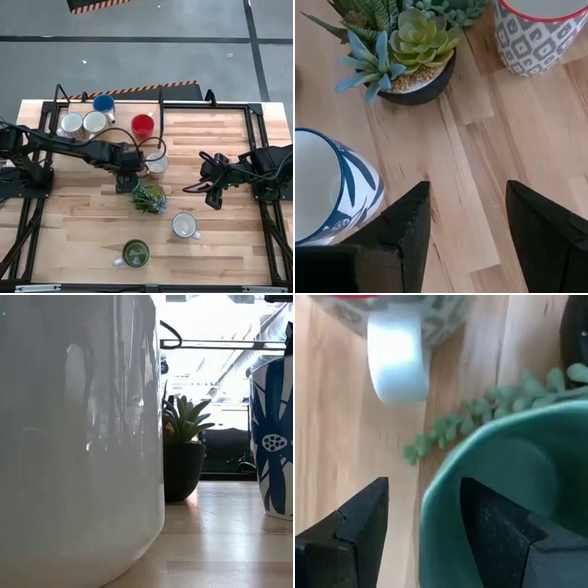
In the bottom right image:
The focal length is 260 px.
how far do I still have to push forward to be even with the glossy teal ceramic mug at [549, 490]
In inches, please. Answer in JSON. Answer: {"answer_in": 1.6}
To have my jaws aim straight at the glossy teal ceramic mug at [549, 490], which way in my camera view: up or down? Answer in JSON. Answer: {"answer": "down"}
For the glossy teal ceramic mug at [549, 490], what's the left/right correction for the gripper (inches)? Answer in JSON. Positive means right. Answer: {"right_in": 3.0}
